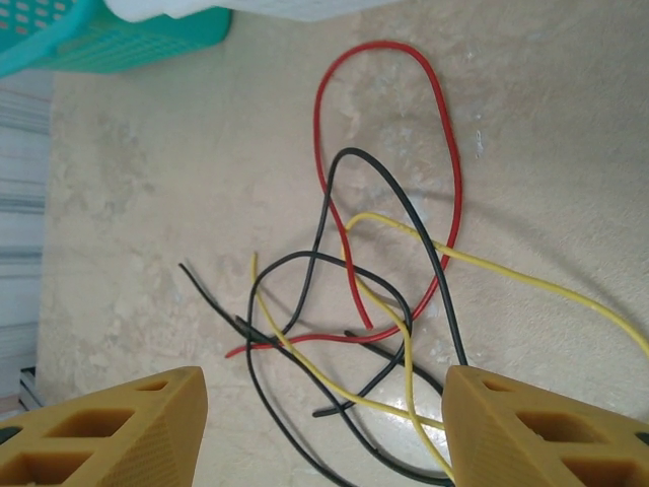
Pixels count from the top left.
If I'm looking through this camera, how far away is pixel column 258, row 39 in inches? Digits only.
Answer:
10.6
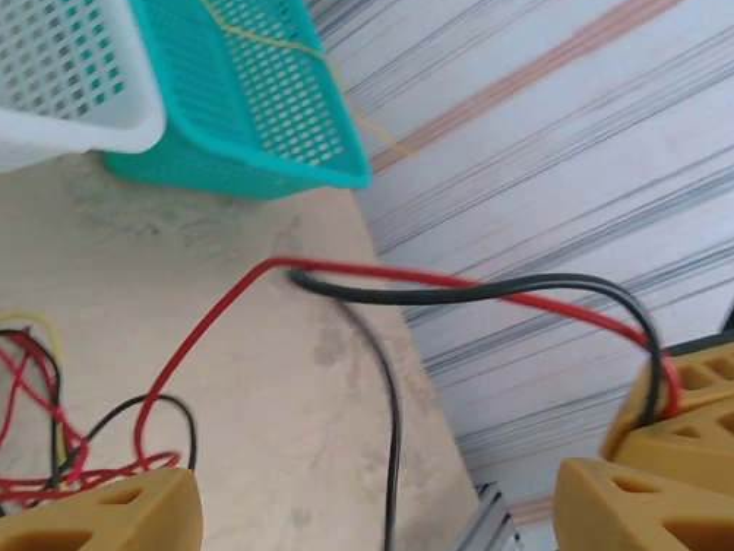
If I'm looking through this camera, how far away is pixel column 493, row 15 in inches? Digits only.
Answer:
29.3
